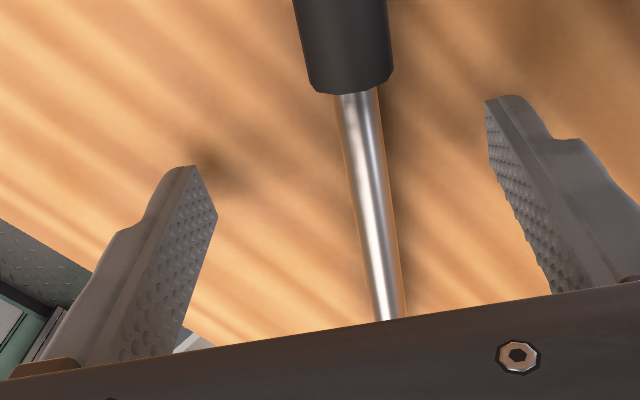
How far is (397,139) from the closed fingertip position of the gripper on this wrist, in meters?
0.019

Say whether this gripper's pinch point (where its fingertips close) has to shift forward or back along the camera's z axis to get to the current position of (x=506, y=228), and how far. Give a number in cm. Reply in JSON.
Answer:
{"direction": "forward", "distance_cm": 2.0}

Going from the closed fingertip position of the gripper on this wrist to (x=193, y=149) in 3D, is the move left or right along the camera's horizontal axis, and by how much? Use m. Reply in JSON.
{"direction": "left", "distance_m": 0.045}

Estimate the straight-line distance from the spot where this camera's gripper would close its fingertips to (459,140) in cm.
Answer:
3.6

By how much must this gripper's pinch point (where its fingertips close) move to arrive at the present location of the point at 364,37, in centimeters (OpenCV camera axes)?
(0.4, -2.6, -3.3)

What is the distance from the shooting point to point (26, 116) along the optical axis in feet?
0.513

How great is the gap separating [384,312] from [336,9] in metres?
0.104

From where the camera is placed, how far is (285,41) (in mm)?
141

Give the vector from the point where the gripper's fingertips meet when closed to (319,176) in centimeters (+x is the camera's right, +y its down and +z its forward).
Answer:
(-0.6, 0.3, 1.2)

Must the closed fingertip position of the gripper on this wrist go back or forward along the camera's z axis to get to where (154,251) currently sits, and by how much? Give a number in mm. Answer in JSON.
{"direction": "back", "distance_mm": 33}

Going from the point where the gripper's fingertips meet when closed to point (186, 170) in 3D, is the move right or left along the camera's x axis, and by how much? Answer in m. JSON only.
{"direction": "left", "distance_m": 0.045}

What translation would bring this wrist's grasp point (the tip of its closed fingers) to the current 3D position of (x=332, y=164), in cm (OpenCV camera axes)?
(-0.2, 0.0, 0.9)

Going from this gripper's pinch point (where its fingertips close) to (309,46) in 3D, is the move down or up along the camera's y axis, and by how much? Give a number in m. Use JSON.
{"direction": "up", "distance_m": 0.026}

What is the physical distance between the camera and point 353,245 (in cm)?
17.9

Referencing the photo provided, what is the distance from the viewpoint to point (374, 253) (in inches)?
6.42

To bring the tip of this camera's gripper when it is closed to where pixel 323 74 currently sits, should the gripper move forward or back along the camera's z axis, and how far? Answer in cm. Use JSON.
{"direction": "back", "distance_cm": 2.6}

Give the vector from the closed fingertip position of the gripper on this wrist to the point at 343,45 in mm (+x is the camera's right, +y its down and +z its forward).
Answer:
(-1, -25, -32)

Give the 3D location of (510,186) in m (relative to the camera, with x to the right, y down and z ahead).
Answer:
(0.045, -0.003, 0.123)
